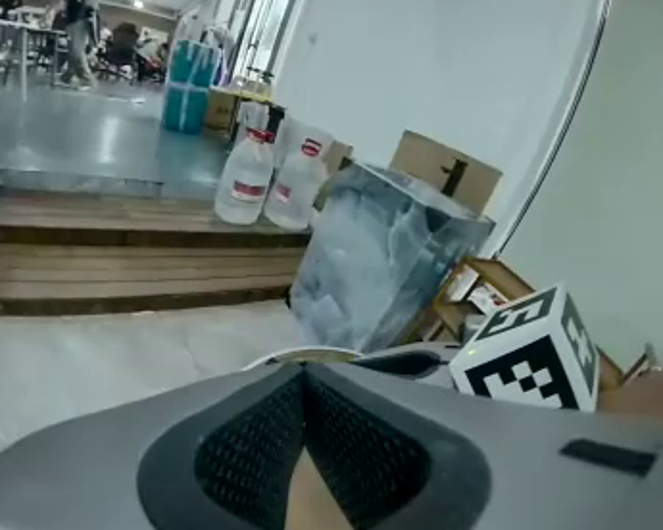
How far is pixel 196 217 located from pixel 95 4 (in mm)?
3727

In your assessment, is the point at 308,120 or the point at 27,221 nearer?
the point at 27,221

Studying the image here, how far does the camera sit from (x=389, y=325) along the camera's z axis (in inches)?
43.27

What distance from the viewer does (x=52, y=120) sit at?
4.842ft

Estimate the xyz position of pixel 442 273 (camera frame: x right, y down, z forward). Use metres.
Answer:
(0.413, 0.038, 1.064)

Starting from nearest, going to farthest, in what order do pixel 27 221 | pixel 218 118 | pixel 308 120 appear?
pixel 27 221
pixel 308 120
pixel 218 118

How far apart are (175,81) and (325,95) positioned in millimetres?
1478

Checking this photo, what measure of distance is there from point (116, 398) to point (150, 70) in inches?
262.87

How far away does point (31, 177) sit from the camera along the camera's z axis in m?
0.948

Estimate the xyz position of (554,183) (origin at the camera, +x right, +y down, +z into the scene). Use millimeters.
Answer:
(1043, -340, 1159)

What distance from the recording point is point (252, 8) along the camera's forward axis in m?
3.504

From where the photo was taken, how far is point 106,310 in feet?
3.090

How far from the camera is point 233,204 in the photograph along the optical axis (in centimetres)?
147.7

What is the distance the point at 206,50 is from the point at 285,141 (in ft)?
4.336

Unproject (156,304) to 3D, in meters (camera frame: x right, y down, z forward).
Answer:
(-0.707, 0.180, 1.066)

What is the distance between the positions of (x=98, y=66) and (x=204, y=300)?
585.3 cm

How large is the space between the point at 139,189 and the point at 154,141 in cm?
88.2

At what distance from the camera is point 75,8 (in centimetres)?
185.4

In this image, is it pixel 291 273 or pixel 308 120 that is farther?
pixel 308 120

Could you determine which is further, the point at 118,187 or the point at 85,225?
the point at 118,187

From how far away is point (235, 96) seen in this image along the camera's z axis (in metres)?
2.597

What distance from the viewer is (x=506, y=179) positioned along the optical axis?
1139 mm

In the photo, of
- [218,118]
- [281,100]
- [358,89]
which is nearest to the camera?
[358,89]
